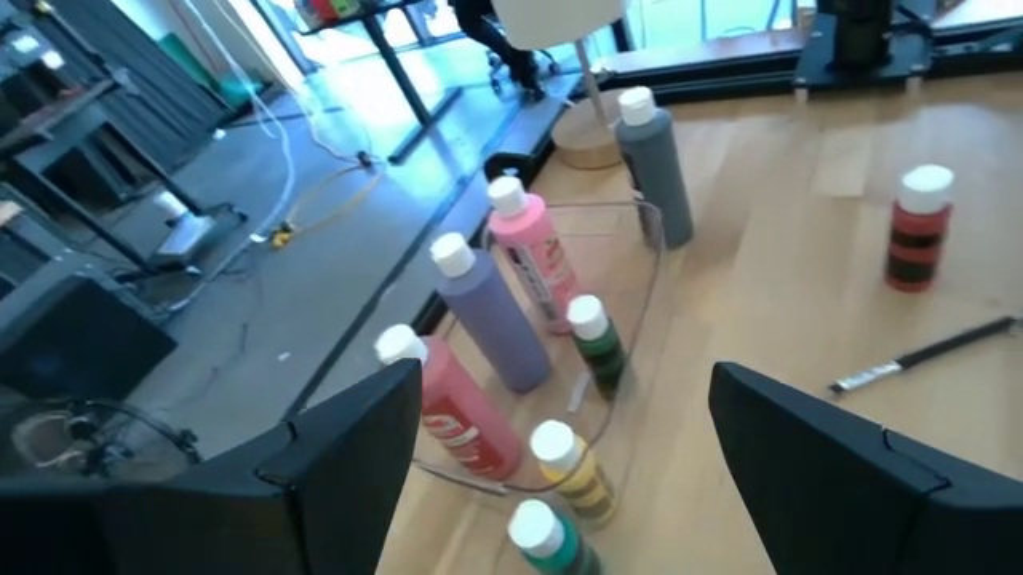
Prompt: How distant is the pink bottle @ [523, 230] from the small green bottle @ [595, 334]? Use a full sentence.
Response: The vector from the small green bottle @ [595, 334] to the pink bottle @ [523, 230] has a length of 10.1 cm.

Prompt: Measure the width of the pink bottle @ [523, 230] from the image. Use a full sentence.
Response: The pink bottle @ [523, 230] is roughly 4.3 cm across.

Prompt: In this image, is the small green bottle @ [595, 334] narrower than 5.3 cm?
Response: Yes

